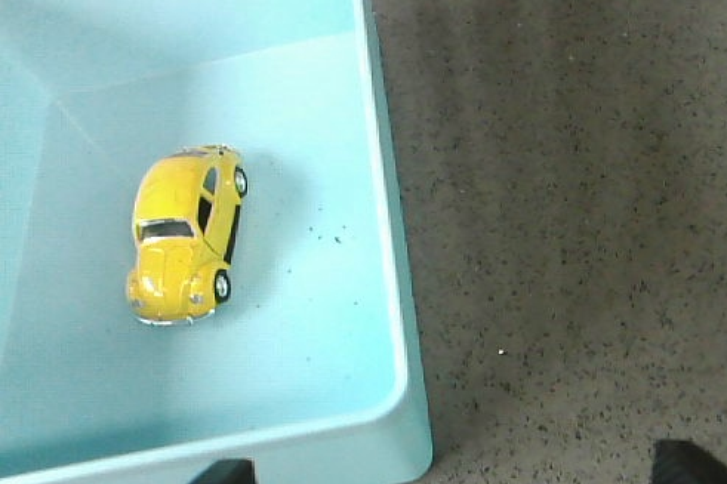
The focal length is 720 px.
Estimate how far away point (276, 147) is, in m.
0.43
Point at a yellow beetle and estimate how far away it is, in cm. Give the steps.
Position in the image: (191, 194)
Edge pixels: (170, 323), (199, 147)
Size in the image = sqrt((199 - 170)^2 + (323 - 147)^2) = 178 px
Actual size ≈ 9.7 cm
Depth = focal length * actual size / size in the image = 720 * 9.7 / 178 = 39.2 cm
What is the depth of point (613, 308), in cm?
34.8
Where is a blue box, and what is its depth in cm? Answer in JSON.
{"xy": [299, 381], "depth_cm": 35.2}
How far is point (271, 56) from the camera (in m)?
0.46
